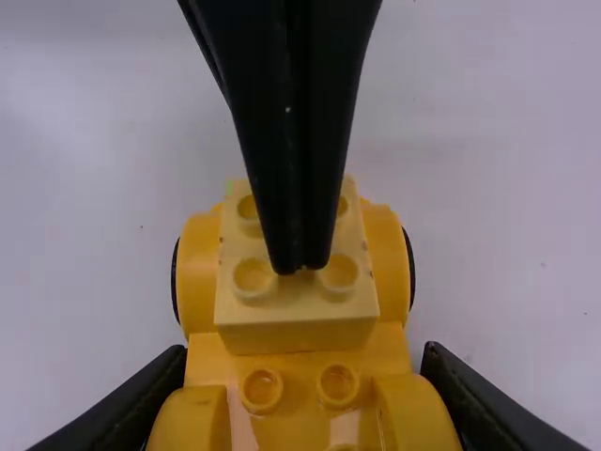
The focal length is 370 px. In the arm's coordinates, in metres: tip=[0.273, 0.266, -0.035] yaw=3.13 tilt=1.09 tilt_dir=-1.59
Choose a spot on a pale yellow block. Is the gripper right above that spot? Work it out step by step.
Pale yellow block: at (296, 299)
Where the gripper would land: (304, 364)
Offset right in the picture ≈ -0.001 m
Offset up in the picture ≈ 0.003 m
Picture right, in the arm's axes = (cos(yaw), sin(yaw)) = (cos(3.13), sin(3.13)) = (-1.000, 0.012)
Picture up, in the arm's axes = (-sin(yaw), cos(yaw)) = (-0.012, -1.000)
Move = offset right * picture right + offset up * picture up = -0.001 * (-1.000, 0.012) + 0.003 * (-0.012, -1.000) = (0.001, -0.003) m
New position = tip + move = (0.273, 0.266) + (0.001, -0.003) = (0.274, 0.263) m
Distance to move = sqrt(0.001^2 + (-0.003)^2) = 0.003 m
Lined up (within 0.02 m)? 0.003 < 0.02, so yes
